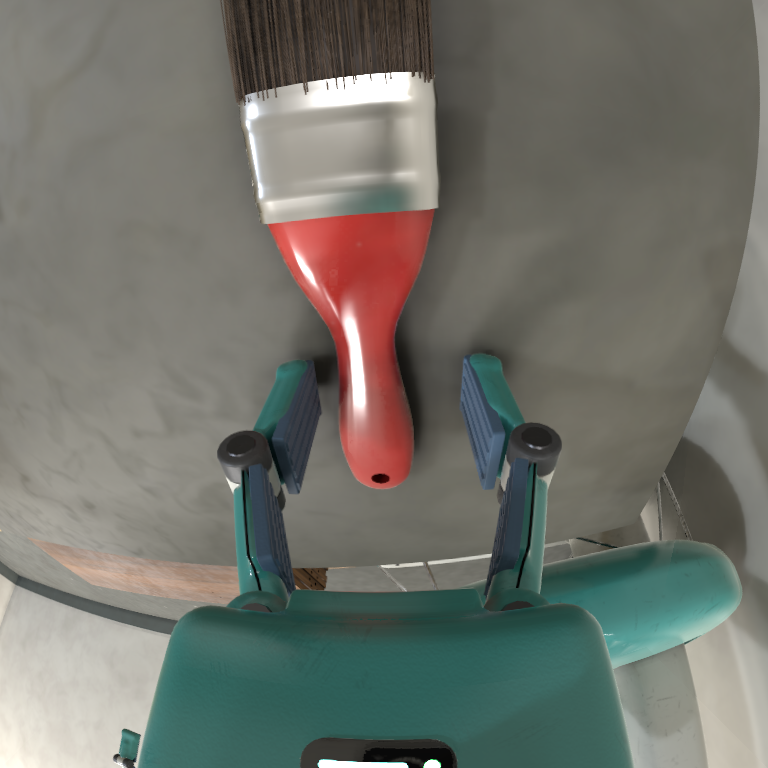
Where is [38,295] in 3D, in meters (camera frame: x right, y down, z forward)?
(-0.156, -0.040, 0.123)

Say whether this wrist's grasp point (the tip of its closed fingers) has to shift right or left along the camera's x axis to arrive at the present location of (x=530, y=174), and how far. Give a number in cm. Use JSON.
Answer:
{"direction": "right", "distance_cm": 4.3}

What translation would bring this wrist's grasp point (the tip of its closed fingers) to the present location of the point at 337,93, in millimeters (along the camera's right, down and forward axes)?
(-13, -77, -61)

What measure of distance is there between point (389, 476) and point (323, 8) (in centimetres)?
17.1

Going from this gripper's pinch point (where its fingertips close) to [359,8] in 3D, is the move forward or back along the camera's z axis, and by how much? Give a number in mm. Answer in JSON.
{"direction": "back", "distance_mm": 75}

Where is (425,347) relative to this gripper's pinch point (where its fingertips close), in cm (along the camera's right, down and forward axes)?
(1.3, -2.0, 0.7)

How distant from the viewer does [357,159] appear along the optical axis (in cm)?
8.6

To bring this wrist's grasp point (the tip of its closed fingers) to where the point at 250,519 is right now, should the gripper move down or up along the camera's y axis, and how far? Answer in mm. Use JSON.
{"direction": "down", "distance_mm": 24}

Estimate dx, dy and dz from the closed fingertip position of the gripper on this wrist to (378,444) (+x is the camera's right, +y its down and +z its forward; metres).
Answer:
(-0.004, 0.017, 0.020)

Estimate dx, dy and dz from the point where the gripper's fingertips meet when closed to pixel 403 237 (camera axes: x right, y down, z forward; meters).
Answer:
(0.003, -0.047, -0.034)

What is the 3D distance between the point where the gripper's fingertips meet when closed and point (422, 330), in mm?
29

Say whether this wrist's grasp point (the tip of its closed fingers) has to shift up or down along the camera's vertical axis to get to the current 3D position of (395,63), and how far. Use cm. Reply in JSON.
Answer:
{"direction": "up", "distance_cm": 8.3}

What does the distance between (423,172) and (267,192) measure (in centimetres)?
4.1

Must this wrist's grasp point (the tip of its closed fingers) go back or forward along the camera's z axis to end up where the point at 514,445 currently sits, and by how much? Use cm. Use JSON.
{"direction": "back", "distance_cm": 3.9}

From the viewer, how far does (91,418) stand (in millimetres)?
173

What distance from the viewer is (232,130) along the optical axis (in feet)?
0.30

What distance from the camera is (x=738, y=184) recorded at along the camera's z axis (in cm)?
9.0

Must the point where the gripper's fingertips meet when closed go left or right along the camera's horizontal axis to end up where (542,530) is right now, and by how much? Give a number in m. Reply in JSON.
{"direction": "right", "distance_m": 0.036}

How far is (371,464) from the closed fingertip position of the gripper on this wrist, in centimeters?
4.0

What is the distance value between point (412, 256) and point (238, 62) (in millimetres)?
72
